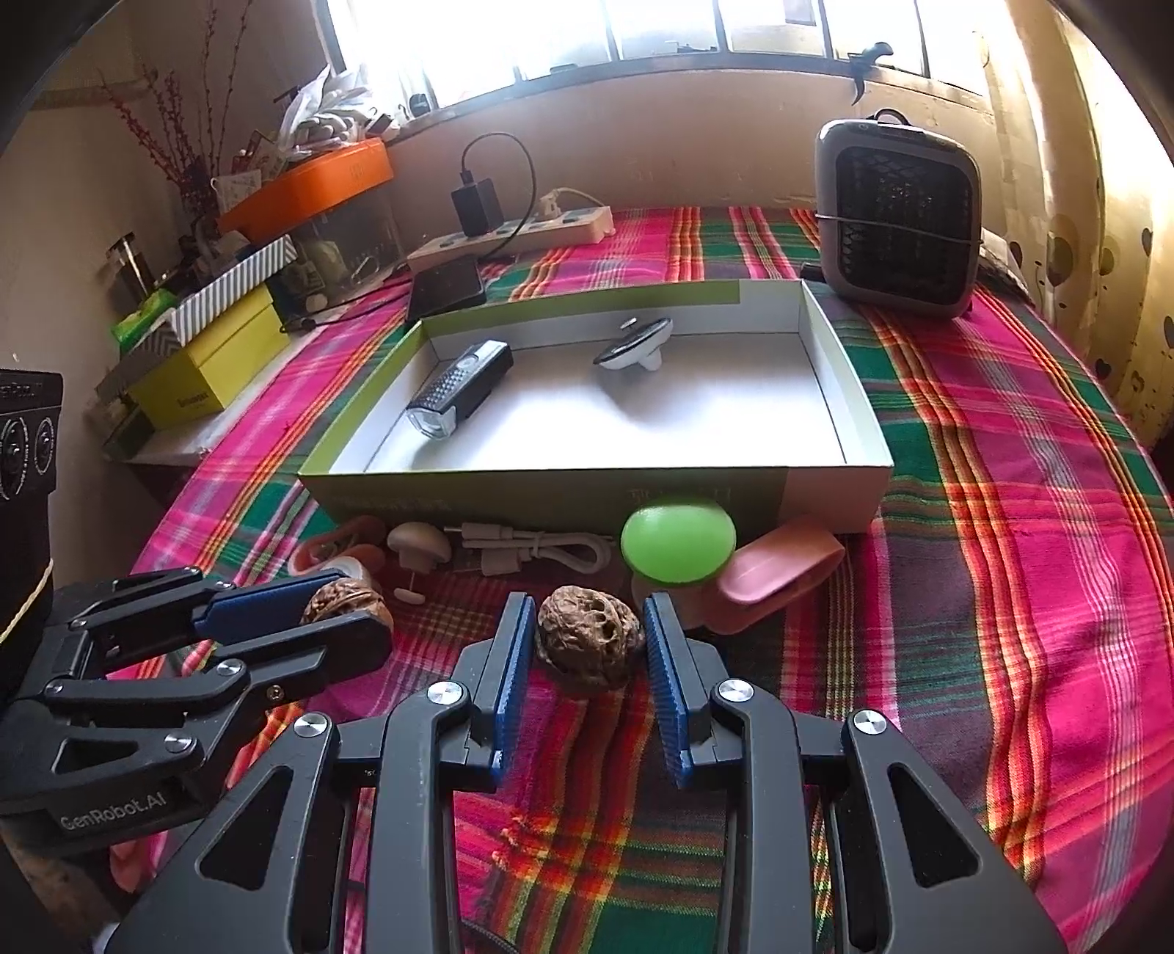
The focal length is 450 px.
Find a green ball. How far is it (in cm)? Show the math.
Pixel: (674, 541)
Opposite edges: (621, 542), (735, 542)
Apparent span = 735 − 621 = 114 px
Physical span ≈ 3.3 cm
Depth = focal length × physical span / apparent span = 450 × 3.3 / 114 = 13.0 cm
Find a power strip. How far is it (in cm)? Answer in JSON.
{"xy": [580, 227], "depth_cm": 41.5}
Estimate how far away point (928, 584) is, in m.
0.125
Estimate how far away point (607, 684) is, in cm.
10.7
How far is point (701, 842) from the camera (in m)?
0.093
